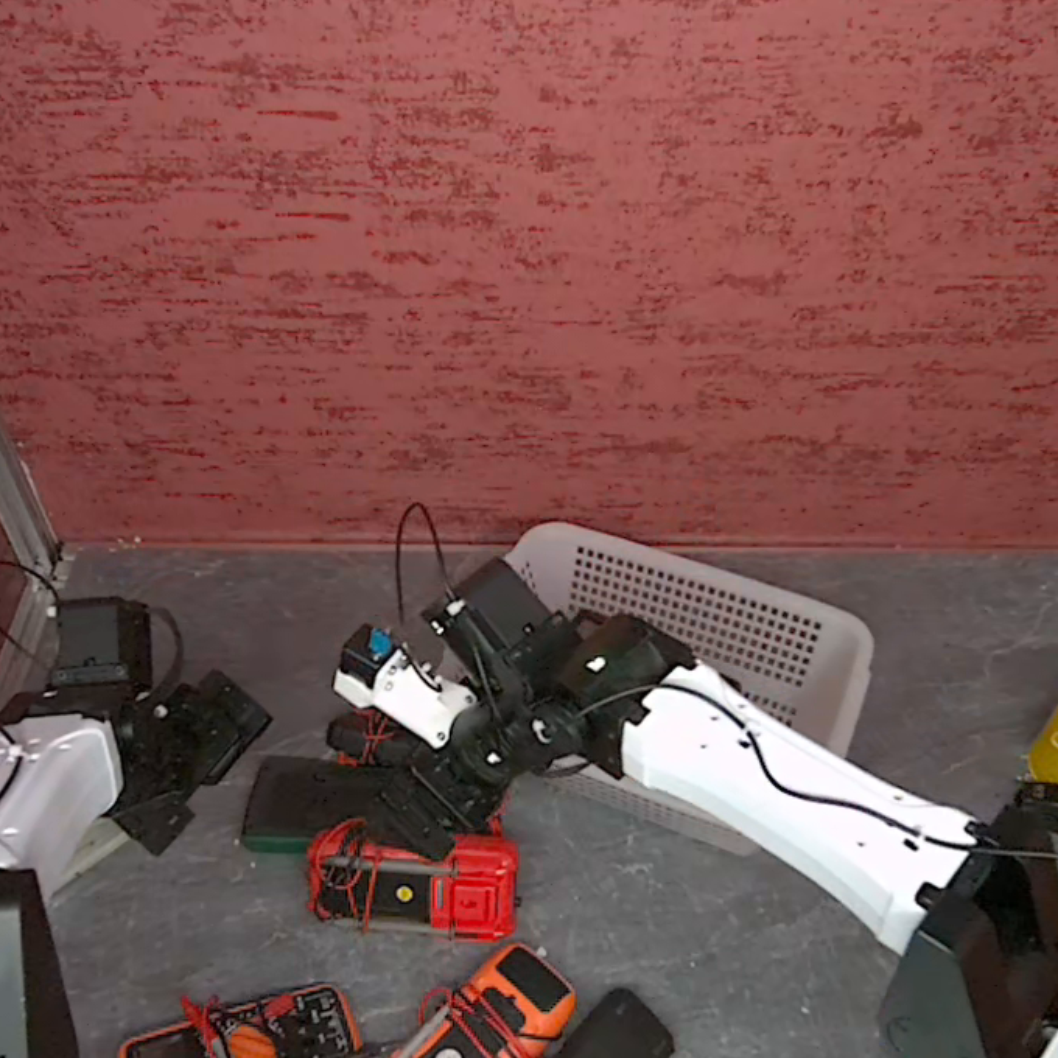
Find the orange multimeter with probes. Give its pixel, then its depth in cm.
(467, 1047), 84.5 cm
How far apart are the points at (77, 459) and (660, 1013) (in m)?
0.805
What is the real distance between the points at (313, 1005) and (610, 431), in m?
0.622
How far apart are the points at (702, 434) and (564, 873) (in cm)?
47.0
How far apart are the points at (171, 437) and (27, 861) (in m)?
0.717
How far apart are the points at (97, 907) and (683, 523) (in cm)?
71.2
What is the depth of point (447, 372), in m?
1.088
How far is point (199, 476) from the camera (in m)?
1.195
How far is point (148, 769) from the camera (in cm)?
77.6
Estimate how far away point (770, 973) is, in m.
0.934
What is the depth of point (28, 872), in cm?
49.7
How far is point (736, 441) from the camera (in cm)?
115.4
